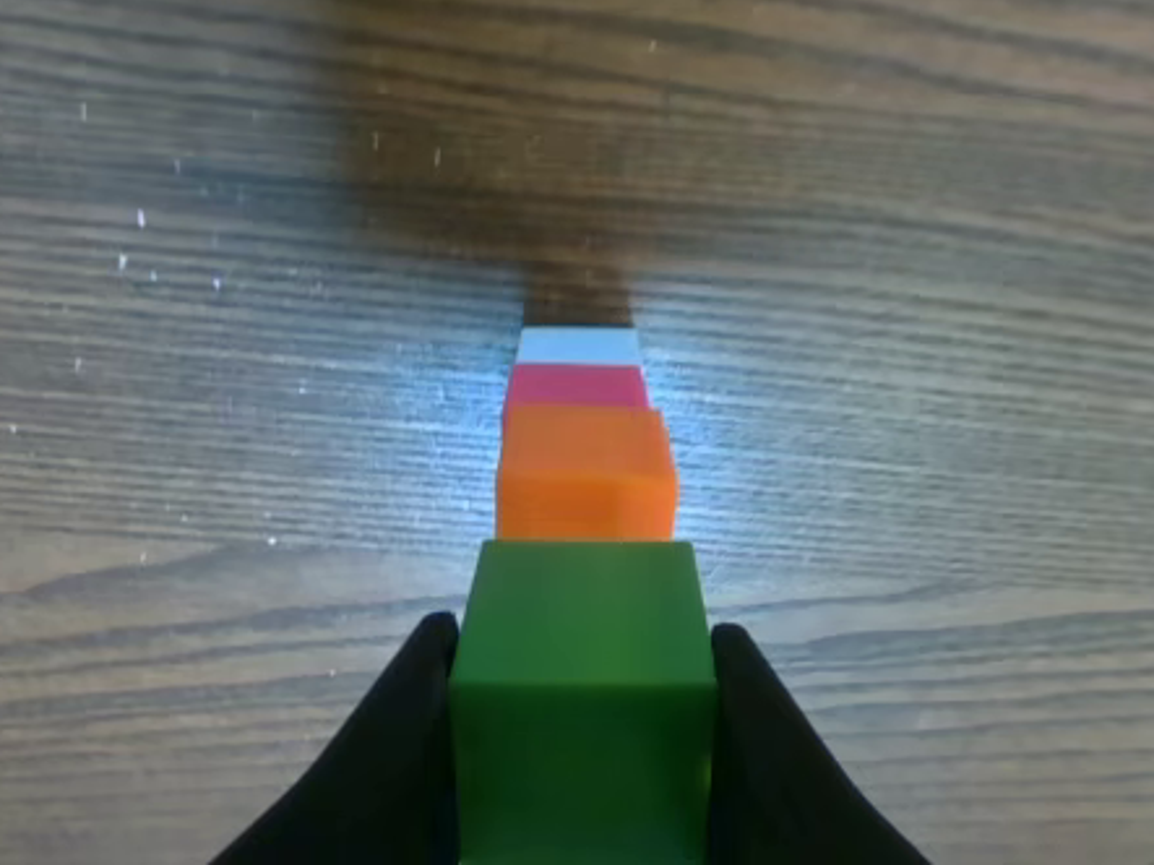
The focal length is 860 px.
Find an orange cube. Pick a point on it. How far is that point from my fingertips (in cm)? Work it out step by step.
Where the fingertips would meet: pixel (584, 667), depth ≈ 9.9 cm
Orange cube: pixel (590, 478), depth ≈ 11.8 cm
Ahead = object depth - fingertip depth = 11.8 - 9.9 = 1.9 cm
Right of the fingertips ≈ 0.1 cm
Down from the fingertips ≈ -2.0 cm
Straight-line distance = √(ahead² + right² + down²) = √(1.9² + 0.1² + (-2.0)²) = 2.8 cm
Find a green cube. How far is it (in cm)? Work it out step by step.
Position in the image: (582, 665)
Opposite edges: (449, 703), (715, 703)
Span in pixels = 715 - 449 = 266 px
Physical span ≈ 2.5 cm
Depth = focal length · physical span / span in pixels = 860 · 2.5 / 266 = 8.1 cm
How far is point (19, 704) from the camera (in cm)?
22.4
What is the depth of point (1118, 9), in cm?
16.9
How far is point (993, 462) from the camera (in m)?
0.204
